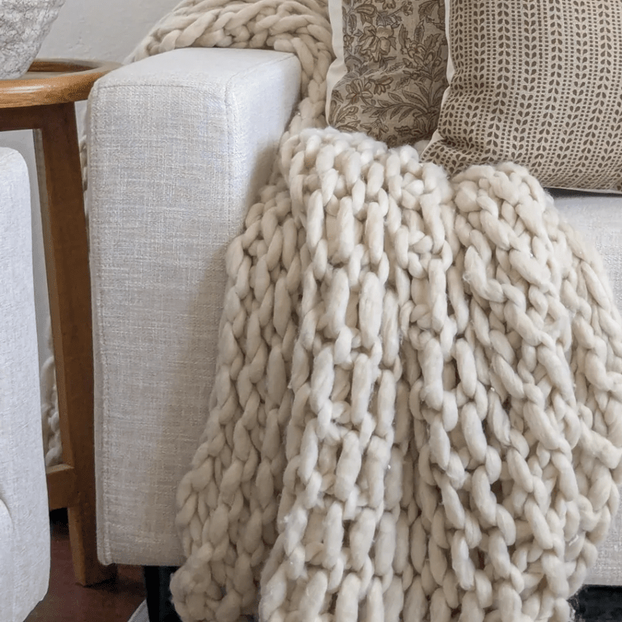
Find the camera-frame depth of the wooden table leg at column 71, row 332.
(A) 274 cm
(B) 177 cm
(B) 177 cm
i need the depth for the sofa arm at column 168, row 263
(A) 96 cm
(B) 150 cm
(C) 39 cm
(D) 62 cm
(B) 150 cm
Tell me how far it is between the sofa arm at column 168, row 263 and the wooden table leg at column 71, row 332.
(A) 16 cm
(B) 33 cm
(B) 33 cm
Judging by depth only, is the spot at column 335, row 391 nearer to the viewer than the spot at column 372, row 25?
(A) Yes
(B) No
(A) Yes
